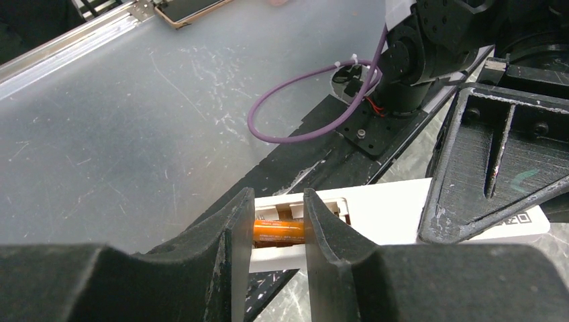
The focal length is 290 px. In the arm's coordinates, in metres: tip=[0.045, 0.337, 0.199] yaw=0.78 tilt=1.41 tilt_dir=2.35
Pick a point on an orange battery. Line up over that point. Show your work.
Orange battery: at (281, 231)
Spot straight below the gripper: (279, 199)
Offset right in the image ~ 0.002 m
Offset up in the image ~ -0.019 m
Image right, in the arm's axes = (cos(yaw), sin(yaw)) = (cos(0.78), sin(0.78)) = (0.711, 0.703)
Image up, in the arm's axes = (-sin(yaw), cos(yaw)) = (-0.703, 0.711)
Move = offset right * image right + offset up * image up = 0.002 * (0.711, 0.703) + (-0.019) * (-0.703, 0.711) = (0.015, -0.012) m
Target = tip + move = (0.045, 0.337) + (0.015, -0.012) = (0.060, 0.325) m
Length of the move = sqrt(0.015**2 + (-0.012)**2) = 0.019 m
Lined up before moving (within 0.02 m)? 0.019 < 0.02, so yes
